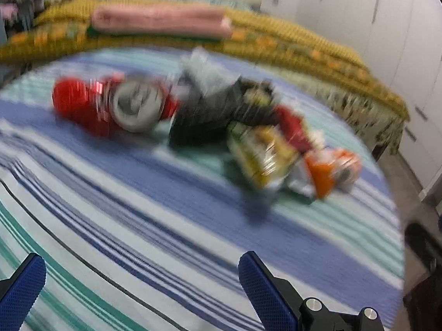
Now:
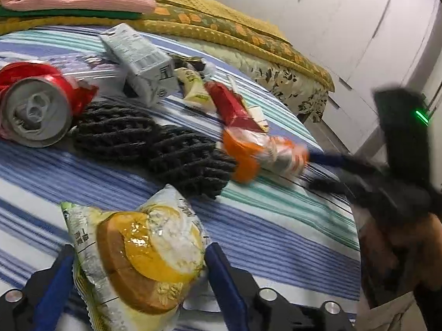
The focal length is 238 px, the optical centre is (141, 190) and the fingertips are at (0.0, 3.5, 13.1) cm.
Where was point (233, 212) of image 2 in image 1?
[286, 220]
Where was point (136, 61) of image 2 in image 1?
[205, 86]
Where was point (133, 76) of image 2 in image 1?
[203, 97]
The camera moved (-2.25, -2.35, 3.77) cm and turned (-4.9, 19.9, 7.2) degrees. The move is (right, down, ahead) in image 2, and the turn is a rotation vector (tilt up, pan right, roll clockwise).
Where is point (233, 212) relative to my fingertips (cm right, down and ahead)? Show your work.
Same point in image 1: (286, 220)
Lens distortion: too large to triangulate
Estimated depth ≈ 18.5 cm
Right of the camera ≈ 7.6 cm
Down from the camera ≈ 1.8 cm
From the fingertips = (right, down, depth) - fingertips = (7.6, 1.8, 18.5) - (0.0, 3.5, 13.1) = (7.6, -1.7, 5.4) cm
Would closing now pinch that exact spot? no
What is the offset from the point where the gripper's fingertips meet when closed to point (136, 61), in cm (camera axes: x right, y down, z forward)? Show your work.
Same point in image 1: (205, 86)
Lens distortion: too large to triangulate
Estimated depth ≈ 20.6 cm
Right of the camera ≈ -0.5 cm
Down from the camera ≈ -12.5 cm
From the fingertips = (right, down, depth) - fingertips = (-0.5, -12.5, 20.6) - (0.0, 3.5, 13.1) = (-0.5, -16.0, 7.5) cm
Would closing now pinch that exact spot? no
